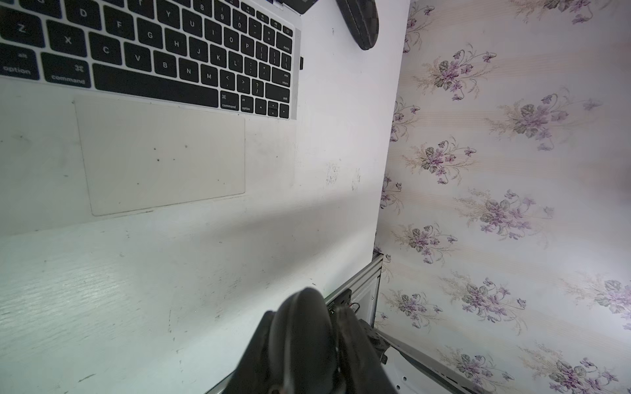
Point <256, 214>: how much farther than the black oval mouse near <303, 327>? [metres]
0.225 m
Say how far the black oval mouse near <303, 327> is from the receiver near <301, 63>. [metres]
0.315 m
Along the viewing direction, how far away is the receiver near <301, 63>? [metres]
0.309 m
